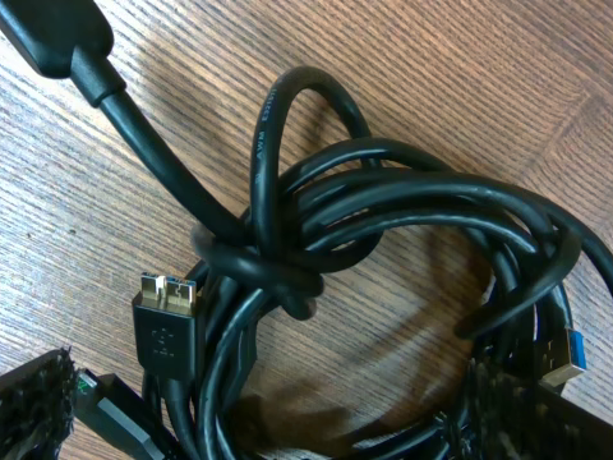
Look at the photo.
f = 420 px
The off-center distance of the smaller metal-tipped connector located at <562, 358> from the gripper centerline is 78 mm to the right.
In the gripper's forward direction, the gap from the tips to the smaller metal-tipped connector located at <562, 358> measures 14 mm.
